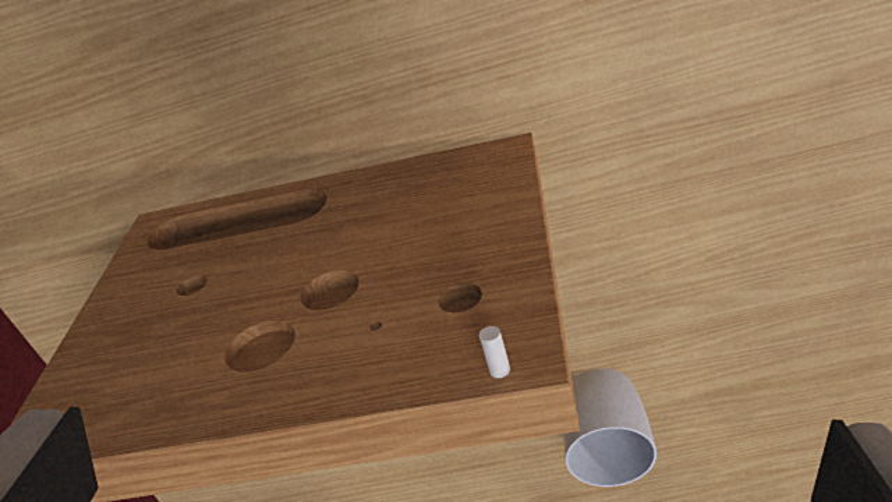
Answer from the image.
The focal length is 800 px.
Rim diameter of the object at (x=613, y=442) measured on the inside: 48mm
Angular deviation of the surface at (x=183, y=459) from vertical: 90°
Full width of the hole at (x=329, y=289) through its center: 24mm
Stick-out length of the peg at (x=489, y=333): 16mm
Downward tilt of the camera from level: 54°
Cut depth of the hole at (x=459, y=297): 8mm
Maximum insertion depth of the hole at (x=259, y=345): 6mm
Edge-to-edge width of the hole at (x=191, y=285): 14mm
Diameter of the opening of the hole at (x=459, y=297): 17mm
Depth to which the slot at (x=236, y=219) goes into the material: 14mm
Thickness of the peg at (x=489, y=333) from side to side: 7mm
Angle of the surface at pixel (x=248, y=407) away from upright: 0°
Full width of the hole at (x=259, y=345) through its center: 28mm
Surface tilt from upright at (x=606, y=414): 1°
